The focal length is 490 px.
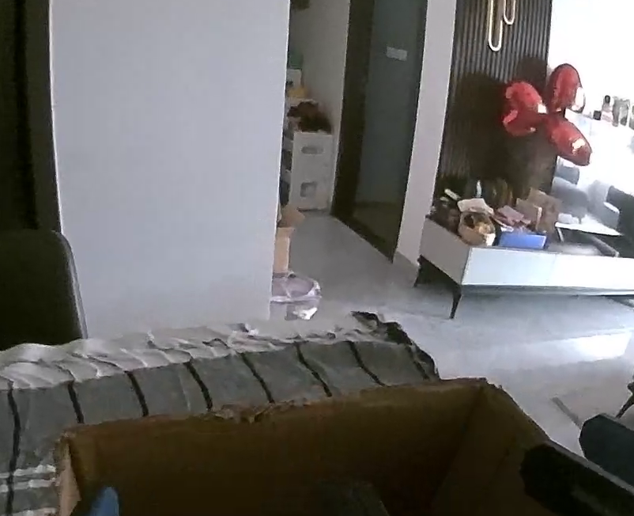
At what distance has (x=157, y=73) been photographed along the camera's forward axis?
1.110 meters

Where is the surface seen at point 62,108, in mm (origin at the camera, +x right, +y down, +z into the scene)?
(-595, -398, 1043)

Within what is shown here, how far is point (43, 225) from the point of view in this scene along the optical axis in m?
1.126

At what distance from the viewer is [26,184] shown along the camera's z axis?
1174mm

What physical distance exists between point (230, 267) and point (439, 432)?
117.7 centimetres

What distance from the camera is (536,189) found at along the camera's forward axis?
2.457m

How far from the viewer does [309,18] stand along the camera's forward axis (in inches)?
146.04

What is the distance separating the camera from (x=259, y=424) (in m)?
0.213

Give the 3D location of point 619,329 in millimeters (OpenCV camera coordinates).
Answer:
(1932, 321, 2634)

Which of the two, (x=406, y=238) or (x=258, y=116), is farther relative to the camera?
(x=406, y=238)

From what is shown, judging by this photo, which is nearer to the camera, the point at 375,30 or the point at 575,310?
the point at 575,310

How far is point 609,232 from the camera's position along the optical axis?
117.49 inches

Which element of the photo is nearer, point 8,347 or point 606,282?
point 8,347

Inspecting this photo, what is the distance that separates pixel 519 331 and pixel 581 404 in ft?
1.881

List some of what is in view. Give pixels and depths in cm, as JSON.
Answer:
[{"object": "cardboard box", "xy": [393, 464], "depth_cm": 26.1}]

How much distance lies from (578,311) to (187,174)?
98.66 inches

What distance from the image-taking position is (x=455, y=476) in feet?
0.919

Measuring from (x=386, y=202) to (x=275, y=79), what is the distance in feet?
6.278
